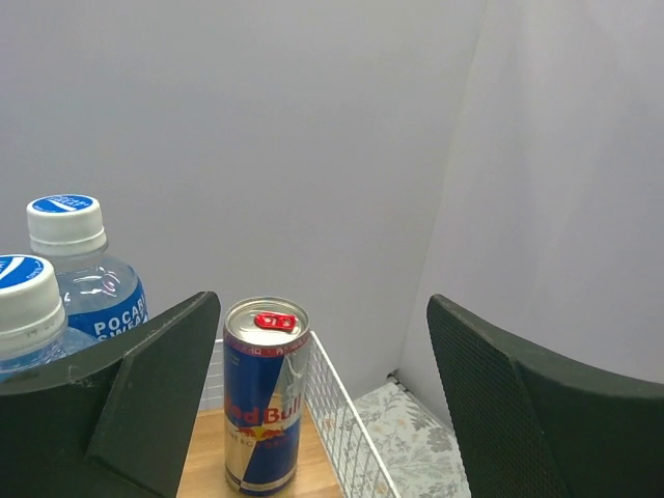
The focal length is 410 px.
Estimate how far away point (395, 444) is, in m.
0.826
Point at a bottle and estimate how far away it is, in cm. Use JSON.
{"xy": [102, 295], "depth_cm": 19.4}
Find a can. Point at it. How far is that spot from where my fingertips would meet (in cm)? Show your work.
Where the fingertips would meet: pixel (320, 302), depth ≈ 14.9 cm
Can: pixel (266, 329), depth ≈ 24.1 cm
Forward = object depth - fingertip depth = 24.1 - 14.9 = 9.2 cm
Right of the fingertips ≈ -3.3 cm
Down from the fingertips ≈ 2.7 cm
Total distance = √(forward² + right² + down²) = √(9.2² + (-3.3)² + 2.7²) = 10.1 cm
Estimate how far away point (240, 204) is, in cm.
59.9
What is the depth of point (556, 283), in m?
0.677
